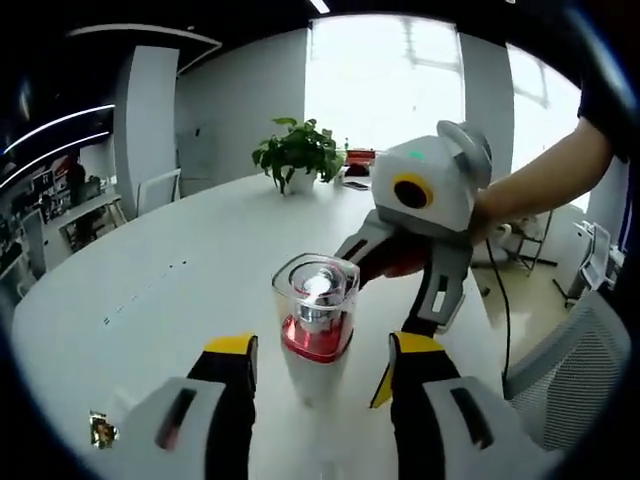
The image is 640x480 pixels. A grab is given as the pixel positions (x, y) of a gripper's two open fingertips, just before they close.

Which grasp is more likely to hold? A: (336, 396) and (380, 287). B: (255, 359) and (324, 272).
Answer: B

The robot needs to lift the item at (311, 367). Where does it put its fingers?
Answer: [[261, 315], [374, 315]]

